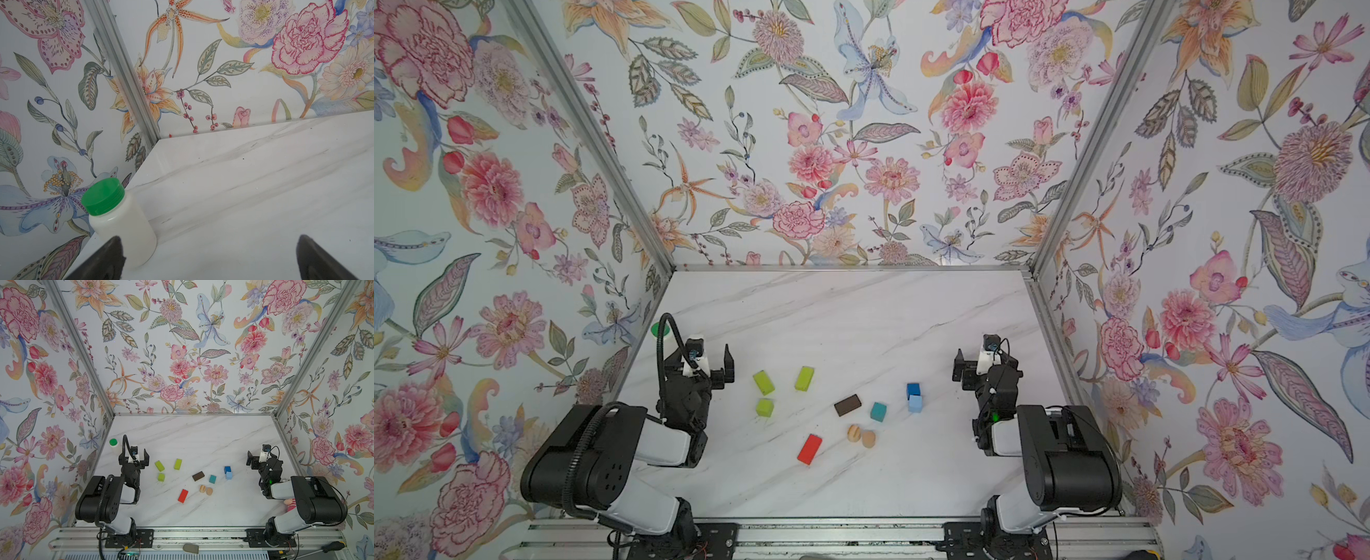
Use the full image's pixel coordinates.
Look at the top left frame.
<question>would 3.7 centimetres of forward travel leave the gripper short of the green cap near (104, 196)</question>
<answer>yes</answer>
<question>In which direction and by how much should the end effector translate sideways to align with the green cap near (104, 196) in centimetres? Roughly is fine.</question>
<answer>left 11</answer>
